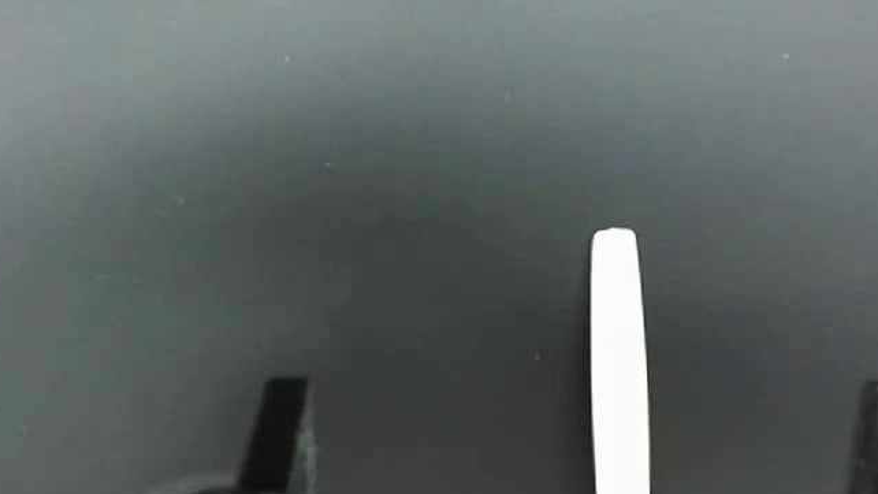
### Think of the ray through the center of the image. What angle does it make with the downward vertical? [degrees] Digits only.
11

